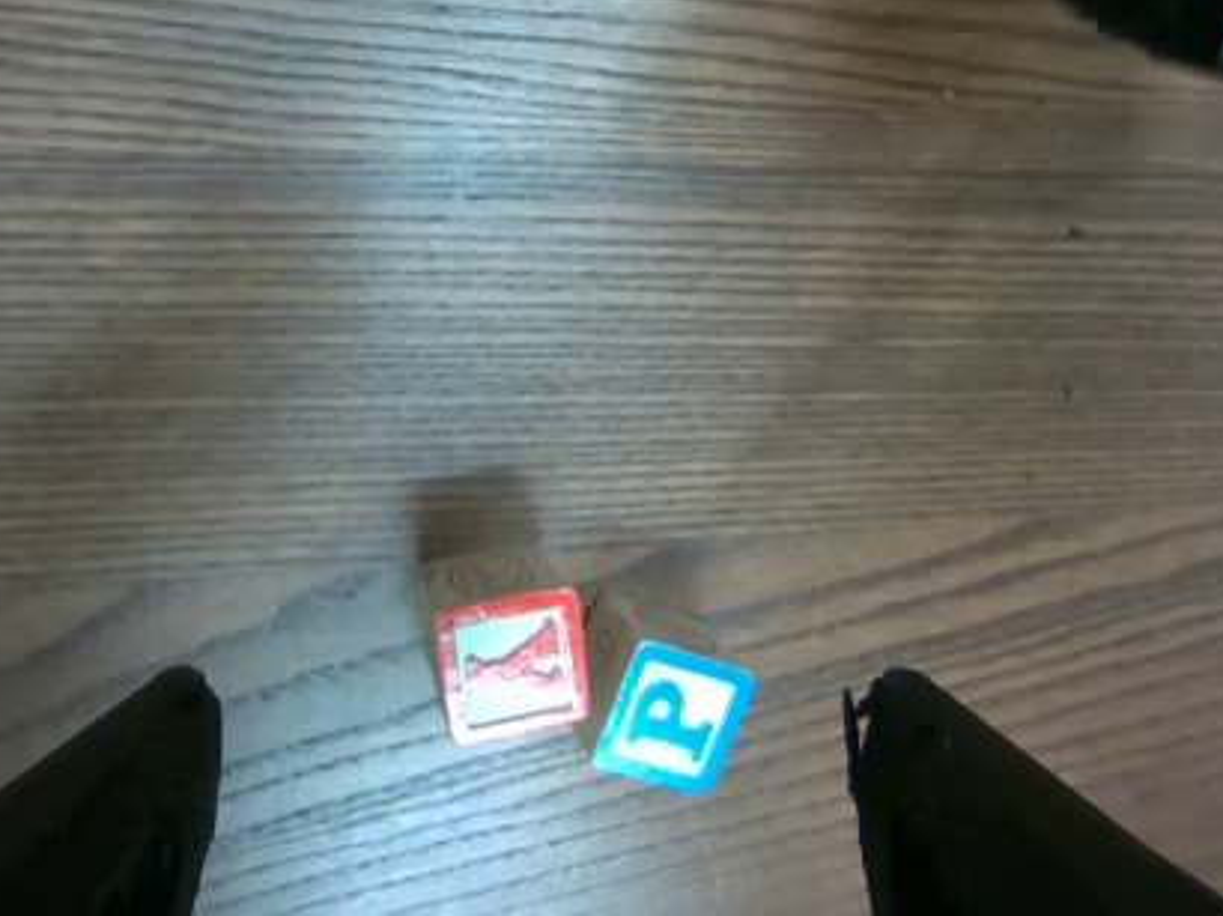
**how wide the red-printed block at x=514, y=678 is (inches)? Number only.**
1.2

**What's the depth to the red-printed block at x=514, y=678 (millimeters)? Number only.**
199

